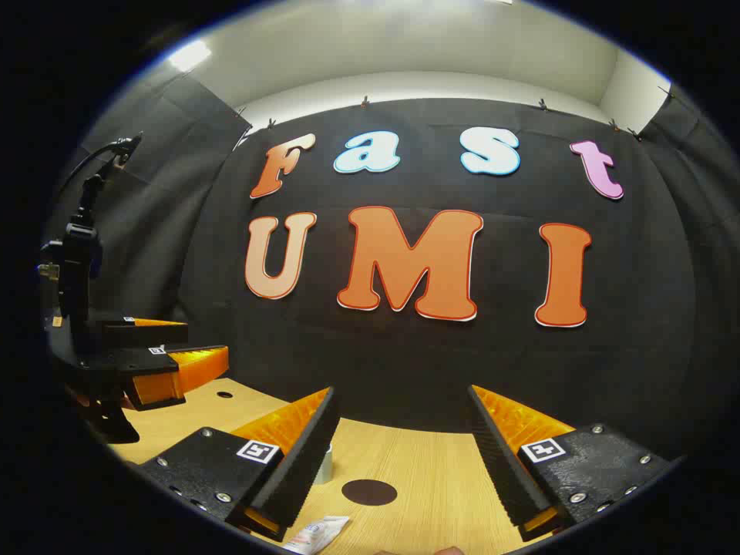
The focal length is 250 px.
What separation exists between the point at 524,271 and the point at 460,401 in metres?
0.422

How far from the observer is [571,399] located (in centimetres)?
43.0

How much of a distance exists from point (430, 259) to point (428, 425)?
52.5 cm

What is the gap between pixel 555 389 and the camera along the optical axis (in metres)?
0.456

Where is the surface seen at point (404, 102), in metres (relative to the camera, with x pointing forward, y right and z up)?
(0.783, 0.110, 0.845)

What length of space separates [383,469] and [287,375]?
0.449 m

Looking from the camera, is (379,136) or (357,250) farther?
(379,136)

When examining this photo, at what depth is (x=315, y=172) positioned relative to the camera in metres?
0.804

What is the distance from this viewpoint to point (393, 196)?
684mm

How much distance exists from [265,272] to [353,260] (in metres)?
0.329

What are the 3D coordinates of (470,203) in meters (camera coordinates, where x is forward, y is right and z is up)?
(0.605, 0.270, 0.235)

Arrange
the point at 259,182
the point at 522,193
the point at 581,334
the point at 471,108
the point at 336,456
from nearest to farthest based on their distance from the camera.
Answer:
the point at 336,456
the point at 581,334
the point at 522,193
the point at 471,108
the point at 259,182

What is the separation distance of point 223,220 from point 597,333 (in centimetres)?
137.5

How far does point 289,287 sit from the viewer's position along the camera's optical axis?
740 mm

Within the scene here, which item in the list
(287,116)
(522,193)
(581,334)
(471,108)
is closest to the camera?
(581,334)

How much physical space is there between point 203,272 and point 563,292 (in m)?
1.209

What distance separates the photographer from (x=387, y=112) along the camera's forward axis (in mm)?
791

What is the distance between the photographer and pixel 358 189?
2.393 ft

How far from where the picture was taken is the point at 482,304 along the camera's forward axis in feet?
1.806

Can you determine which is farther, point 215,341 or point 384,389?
point 215,341

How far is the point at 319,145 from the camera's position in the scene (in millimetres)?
839

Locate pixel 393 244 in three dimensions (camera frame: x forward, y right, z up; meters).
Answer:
(0.644, 0.061, 0.099)

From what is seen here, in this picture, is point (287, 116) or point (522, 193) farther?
point (287, 116)
